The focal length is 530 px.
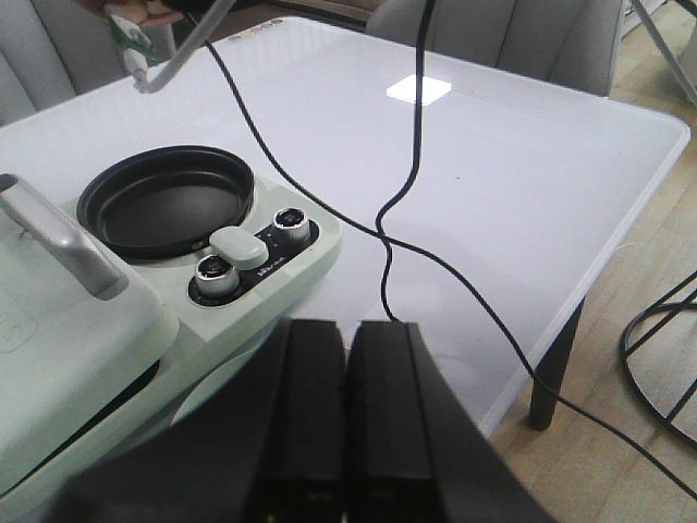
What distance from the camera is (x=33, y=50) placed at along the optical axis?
120.0 centimetres

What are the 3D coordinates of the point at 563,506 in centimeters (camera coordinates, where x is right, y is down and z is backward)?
(45.6, 57.2, -114.6)

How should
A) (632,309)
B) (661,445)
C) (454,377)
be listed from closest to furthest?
1. (454,377)
2. (661,445)
3. (632,309)

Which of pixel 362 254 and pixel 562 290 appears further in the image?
pixel 362 254

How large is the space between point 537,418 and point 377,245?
0.883m

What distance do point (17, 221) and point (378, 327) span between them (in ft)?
1.212

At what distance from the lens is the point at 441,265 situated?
54.5cm

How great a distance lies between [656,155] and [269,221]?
1.649 ft

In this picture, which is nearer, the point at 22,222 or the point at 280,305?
the point at 22,222

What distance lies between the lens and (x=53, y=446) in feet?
1.085

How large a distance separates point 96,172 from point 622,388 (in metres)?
1.296

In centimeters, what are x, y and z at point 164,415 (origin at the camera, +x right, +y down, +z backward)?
(-14.4, 13.9, -41.8)

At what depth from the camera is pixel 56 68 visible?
4.114 feet

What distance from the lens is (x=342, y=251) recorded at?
1.854ft

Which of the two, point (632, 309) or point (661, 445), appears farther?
point (632, 309)

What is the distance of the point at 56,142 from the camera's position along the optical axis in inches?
30.06

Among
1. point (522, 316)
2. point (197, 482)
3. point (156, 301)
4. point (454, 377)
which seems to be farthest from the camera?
point (522, 316)

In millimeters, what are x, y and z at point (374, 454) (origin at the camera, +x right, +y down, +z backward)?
(3, 30, -73)

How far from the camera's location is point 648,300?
157.4 centimetres

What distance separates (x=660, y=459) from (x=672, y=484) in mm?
57

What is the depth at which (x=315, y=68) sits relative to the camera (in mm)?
932

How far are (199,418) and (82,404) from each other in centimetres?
30.9

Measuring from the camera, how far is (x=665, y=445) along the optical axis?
1242 millimetres
